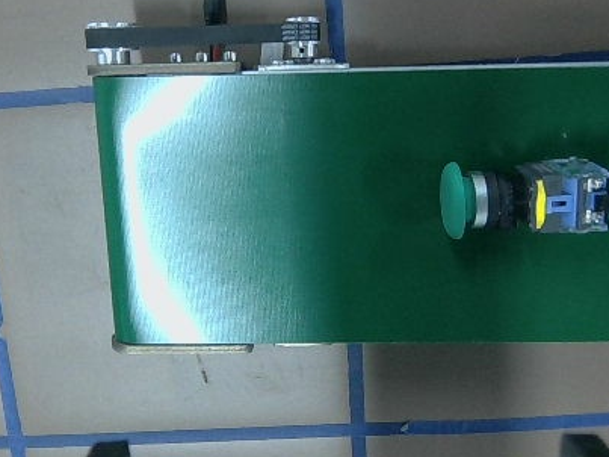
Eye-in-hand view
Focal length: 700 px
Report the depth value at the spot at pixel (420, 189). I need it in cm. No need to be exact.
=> It's 37 cm away.
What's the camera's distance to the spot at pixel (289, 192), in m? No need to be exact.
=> Depth: 0.37 m.
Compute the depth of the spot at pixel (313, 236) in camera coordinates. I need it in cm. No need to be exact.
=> Estimated at 37 cm.
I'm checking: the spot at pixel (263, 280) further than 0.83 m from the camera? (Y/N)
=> N.
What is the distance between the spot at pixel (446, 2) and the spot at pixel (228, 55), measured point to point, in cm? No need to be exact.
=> Somewhere around 14 cm.
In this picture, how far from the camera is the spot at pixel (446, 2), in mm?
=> Roughly 413 mm from the viewpoint.
